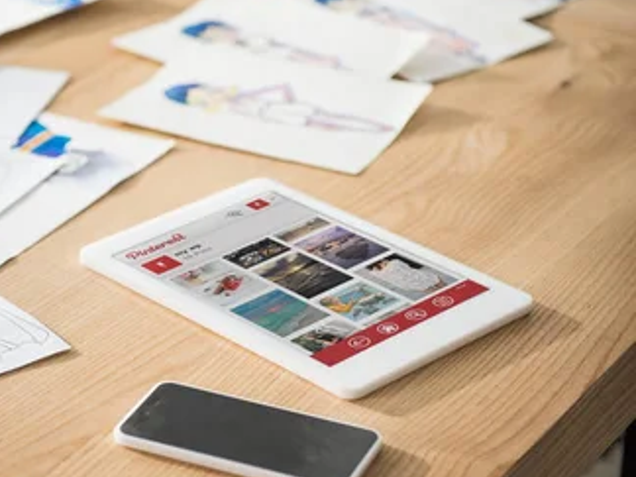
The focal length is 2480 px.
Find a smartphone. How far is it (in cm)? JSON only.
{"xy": [250, 438], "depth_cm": 115.6}
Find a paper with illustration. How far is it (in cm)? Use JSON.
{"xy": [271, 106], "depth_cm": 146.4}
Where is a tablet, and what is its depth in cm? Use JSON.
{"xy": [309, 285], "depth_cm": 126.1}
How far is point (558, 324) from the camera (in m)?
1.25
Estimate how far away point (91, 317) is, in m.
1.26
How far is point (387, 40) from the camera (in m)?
1.55
